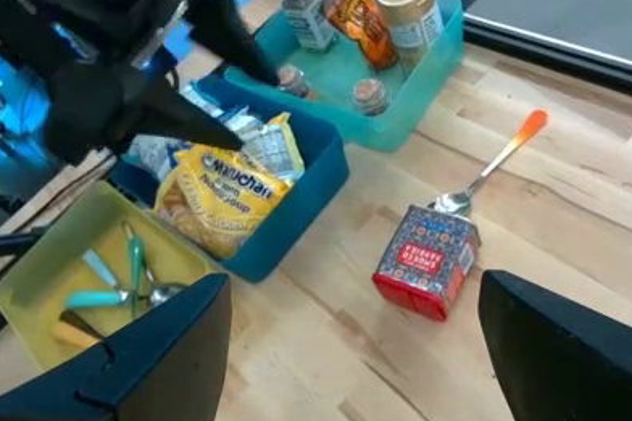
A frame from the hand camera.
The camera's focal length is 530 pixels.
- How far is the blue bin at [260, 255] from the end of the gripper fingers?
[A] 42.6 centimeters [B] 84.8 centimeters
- A
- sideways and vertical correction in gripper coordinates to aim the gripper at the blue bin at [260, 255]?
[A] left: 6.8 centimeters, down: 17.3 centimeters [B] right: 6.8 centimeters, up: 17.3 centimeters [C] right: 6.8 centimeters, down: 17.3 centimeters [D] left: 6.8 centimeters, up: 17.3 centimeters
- A
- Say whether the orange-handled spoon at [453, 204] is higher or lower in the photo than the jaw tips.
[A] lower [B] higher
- B
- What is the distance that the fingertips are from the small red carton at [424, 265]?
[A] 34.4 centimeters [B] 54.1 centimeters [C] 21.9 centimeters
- A
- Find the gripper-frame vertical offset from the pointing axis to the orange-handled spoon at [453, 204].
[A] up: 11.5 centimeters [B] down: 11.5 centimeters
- B
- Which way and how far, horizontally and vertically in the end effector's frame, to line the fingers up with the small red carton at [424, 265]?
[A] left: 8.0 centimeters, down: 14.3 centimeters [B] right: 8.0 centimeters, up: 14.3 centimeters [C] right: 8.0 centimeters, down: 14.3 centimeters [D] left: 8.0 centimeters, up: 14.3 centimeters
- C
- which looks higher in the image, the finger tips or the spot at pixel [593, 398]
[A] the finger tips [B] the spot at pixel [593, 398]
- A
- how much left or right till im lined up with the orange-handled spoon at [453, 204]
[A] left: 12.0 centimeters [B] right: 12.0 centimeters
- B
